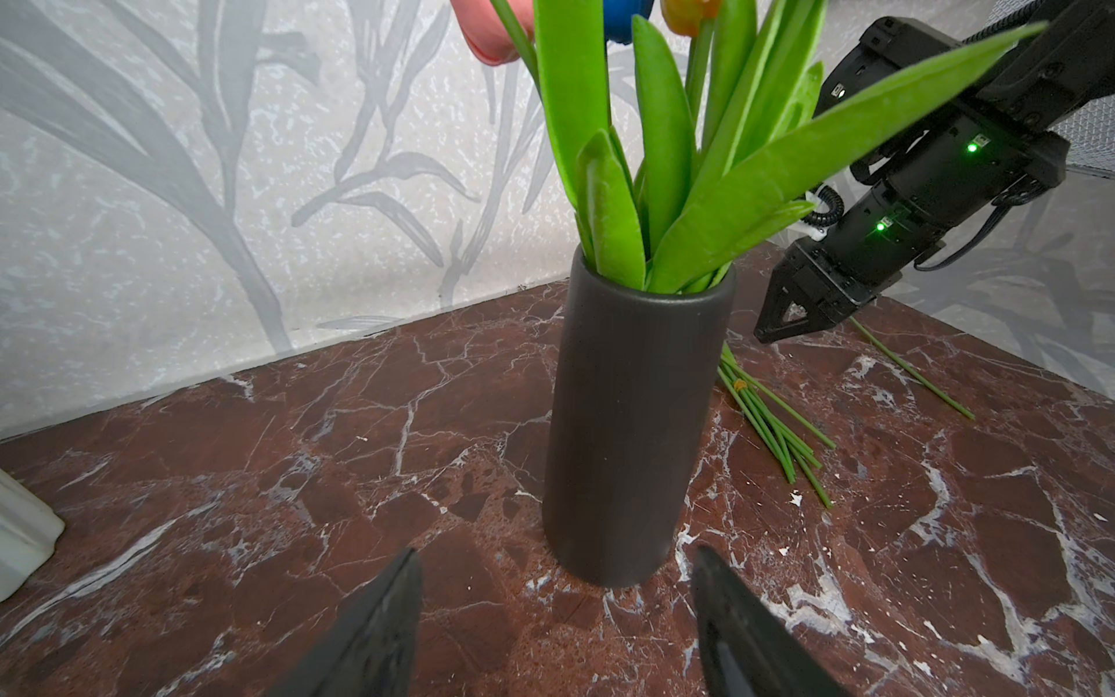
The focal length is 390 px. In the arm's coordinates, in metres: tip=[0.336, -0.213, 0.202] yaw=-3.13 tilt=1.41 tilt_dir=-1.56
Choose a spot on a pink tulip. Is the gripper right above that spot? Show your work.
Pink tulip: at (485, 49)
Going straight down, the gripper lands: below the picture
Gap right in the picture ≈ -0.024 m
Gap up in the picture ≈ 0.117 m
Picture right, in the arm's axes = (cos(yaw), sin(yaw)) = (cos(-3.13), sin(-3.13)) = (-1.000, -0.012)
Picture up, in the arm's axes = (-sin(yaw), cos(yaw)) = (0.012, -1.000)
Move = gap right · picture right + gap up · picture up = -0.024 · (-1.000, -0.012) + 0.117 · (0.012, -1.000) = (0.025, -0.117) m
New position = tip + move = (0.336, -0.213) + (0.025, -0.117) = (0.361, -0.330) m
Length of the move = √(0.025² + (-0.117)²) = 0.120 m
Lined up (within 0.02 m)? 0.120 ≥ 0.02, so no
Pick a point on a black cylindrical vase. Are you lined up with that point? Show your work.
Black cylindrical vase: at (640, 342)
Going straight down, the gripper lands: below the picture
Gap right in the picture ≈ 0.036 m
Gap up in the picture ≈ 0.085 m
Picture right, in the arm's axes = (cos(yaw), sin(yaw)) = (cos(-3.13), sin(-3.13)) = (-1.000, -0.012)
Picture up, in the arm's axes = (-sin(yaw), cos(yaw)) = (0.012, -1.000)
Move = gap right · picture right + gap up · picture up = 0.036 · (-1.000, -0.012) + 0.085 · (0.012, -1.000) = (-0.035, -0.085) m
New position = tip + move = (0.336, -0.213) + (-0.035, -0.085) = (0.301, -0.298) m
Length of the move = √((-0.035)² + (-0.085)²) = 0.092 m
Lined up (within 0.02 m)? 0.092 ≥ 0.02, so no
